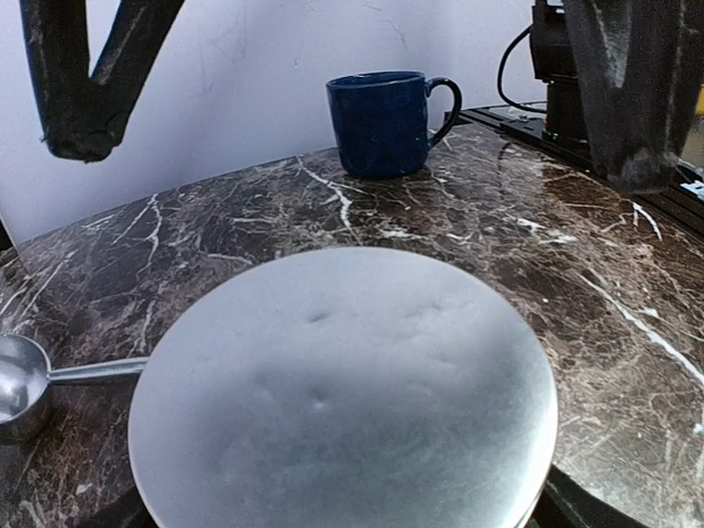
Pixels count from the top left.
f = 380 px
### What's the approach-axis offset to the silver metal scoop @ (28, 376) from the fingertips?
~1.7 inches

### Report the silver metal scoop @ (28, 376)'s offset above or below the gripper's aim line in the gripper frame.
down by 0.9 inches

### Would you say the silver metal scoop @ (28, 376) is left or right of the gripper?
left

